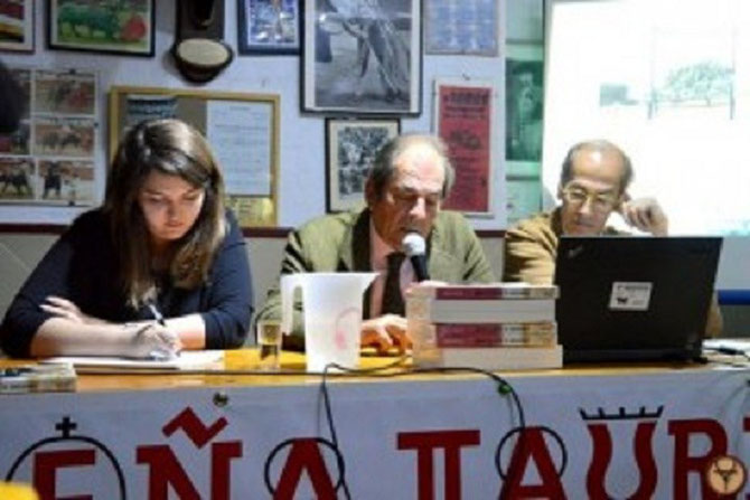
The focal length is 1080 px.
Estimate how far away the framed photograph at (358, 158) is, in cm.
306.4
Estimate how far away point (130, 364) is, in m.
1.772
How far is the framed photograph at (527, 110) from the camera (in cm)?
321.1
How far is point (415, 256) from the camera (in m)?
1.984
